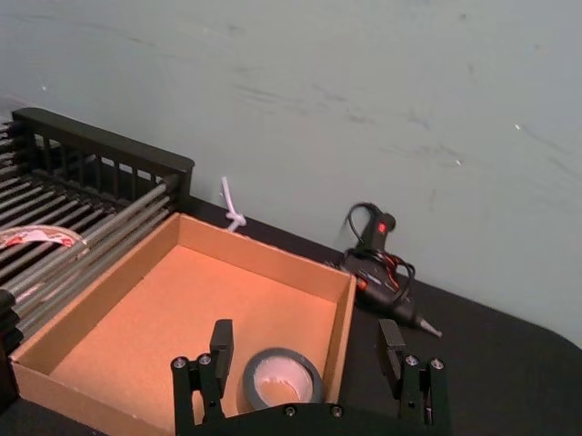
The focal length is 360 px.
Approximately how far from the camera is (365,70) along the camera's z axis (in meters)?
0.37

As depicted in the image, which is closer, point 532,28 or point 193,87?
point 532,28

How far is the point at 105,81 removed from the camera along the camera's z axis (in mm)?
459

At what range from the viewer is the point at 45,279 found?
0.746 feet

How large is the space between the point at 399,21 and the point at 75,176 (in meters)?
0.40

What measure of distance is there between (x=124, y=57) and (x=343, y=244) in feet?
1.18

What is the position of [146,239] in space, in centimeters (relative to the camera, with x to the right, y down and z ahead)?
(-13.5, 1.5, 33.0)

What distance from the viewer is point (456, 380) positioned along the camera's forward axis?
33.0 centimetres

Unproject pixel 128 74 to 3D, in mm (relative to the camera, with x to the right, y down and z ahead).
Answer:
(-206, -187, 445)

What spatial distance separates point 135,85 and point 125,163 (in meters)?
0.14

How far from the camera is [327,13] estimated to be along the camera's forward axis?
357mm

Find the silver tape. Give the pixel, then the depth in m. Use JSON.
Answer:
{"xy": [280, 376], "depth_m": 0.279}

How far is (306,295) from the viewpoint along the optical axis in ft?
1.24

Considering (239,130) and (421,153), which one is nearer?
(421,153)

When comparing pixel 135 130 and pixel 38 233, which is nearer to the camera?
pixel 38 233

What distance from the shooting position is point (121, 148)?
1.224 feet

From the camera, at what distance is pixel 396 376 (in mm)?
153

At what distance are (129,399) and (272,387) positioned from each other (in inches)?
4.05
